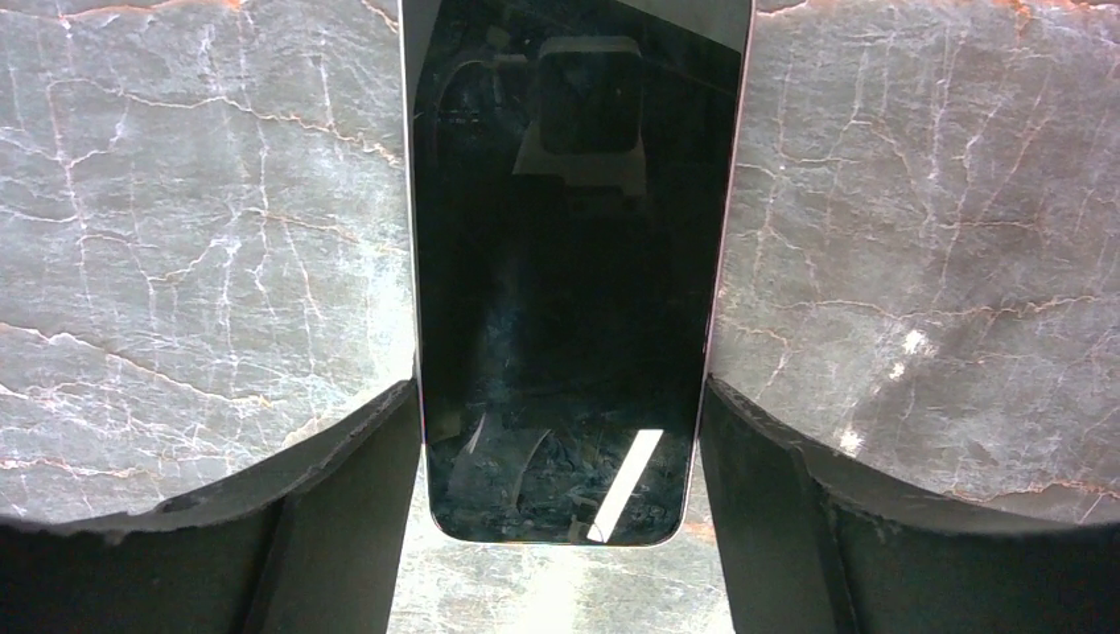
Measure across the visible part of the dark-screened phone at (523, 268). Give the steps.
Physical size ≈ 6.9 cm
Endpoints: (417, 260), (713, 285)
Size in the image = √((713 - 417)² + (285 - 260)²) = 297 px
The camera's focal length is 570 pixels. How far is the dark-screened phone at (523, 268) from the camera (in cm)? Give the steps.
Distance = focal length · physical size / size in the image = 570 · 6.9 / 297 = 13.2 cm
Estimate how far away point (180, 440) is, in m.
0.160
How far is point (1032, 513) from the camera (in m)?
0.167
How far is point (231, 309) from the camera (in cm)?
14.5
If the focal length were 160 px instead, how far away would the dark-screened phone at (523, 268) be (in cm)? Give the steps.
Distance = focal length · physical size / size in the image = 160 · 6.9 / 297 = 3.7 cm
